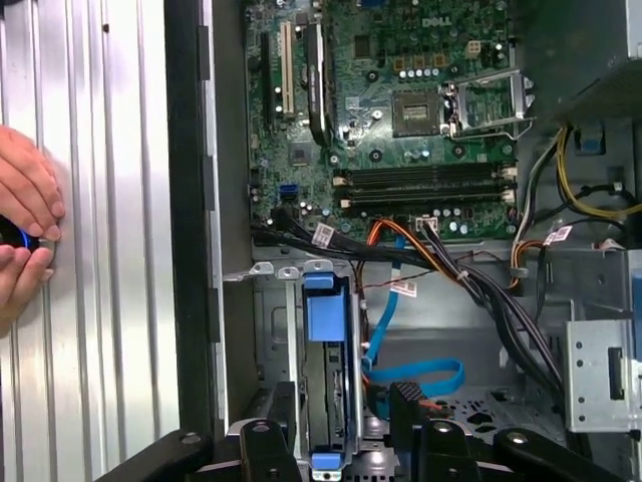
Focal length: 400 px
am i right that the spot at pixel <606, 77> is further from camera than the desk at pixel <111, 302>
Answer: No
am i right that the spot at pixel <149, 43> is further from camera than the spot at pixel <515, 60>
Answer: Yes
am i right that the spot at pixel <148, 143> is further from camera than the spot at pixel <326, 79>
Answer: Yes
